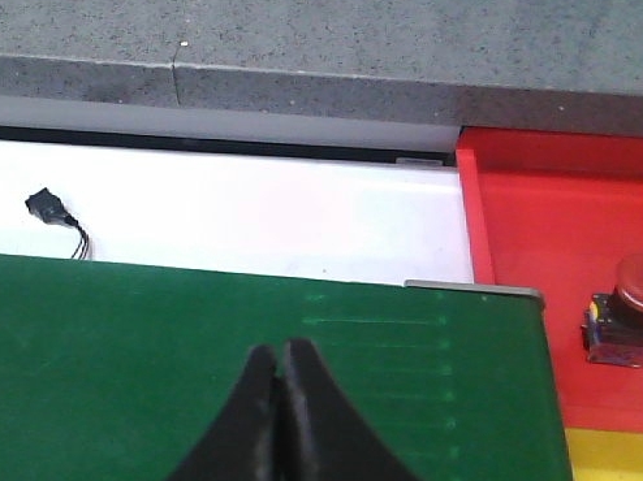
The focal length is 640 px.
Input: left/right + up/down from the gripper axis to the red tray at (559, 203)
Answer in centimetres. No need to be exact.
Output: 22 centimetres to the right and 9 centimetres down
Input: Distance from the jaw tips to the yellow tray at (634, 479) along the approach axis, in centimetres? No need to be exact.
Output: About 18 centimetres
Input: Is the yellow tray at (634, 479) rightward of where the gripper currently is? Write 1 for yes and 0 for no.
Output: 1
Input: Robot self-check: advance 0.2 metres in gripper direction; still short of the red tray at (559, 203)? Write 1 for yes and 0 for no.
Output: 1
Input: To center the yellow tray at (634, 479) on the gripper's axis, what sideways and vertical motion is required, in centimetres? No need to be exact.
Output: 20 centimetres to the right and 19 centimetres down
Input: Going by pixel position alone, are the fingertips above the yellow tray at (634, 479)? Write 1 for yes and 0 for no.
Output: 1
